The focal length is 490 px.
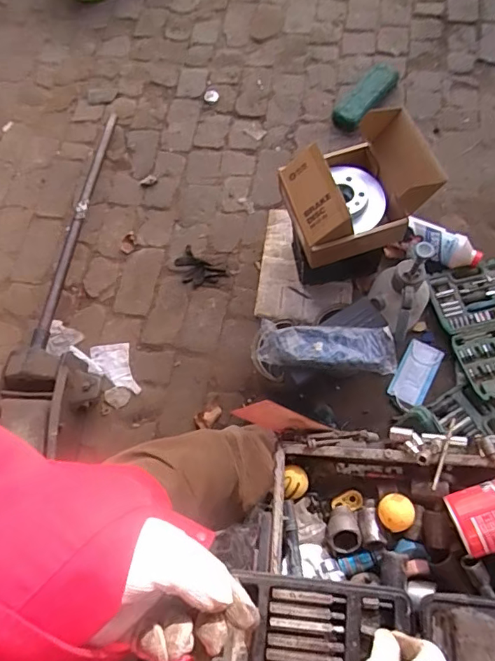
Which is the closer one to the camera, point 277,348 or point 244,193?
point 277,348

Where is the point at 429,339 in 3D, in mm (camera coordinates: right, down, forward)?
(494, 23, 1339)

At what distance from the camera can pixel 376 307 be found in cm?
122.9

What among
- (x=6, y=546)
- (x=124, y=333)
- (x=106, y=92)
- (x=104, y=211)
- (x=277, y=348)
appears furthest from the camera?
(x=106, y=92)

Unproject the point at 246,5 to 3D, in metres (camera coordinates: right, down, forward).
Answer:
(-0.004, -1.337, 2.026)

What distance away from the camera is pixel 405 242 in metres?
1.40

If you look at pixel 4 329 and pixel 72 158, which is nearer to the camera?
pixel 4 329

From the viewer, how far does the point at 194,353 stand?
1.39 m

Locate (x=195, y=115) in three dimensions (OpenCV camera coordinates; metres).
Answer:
(-0.184, -0.763, 1.748)

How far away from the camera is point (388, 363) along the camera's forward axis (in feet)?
3.68

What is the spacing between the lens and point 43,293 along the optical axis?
4.873 ft

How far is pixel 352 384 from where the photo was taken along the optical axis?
1.31m

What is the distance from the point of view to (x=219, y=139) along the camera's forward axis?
1704 millimetres

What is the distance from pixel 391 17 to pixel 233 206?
106.8 centimetres

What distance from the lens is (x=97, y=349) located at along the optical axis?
139.5 cm

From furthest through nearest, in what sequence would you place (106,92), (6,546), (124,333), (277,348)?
(106,92) → (124,333) → (277,348) → (6,546)

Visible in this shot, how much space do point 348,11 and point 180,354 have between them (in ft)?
5.19

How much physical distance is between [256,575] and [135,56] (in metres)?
1.92

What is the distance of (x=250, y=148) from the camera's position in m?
1.68

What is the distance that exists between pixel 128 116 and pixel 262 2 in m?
0.82

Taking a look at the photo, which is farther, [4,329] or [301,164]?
[4,329]

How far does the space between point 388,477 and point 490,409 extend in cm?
74.6

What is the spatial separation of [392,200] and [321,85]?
0.83 metres
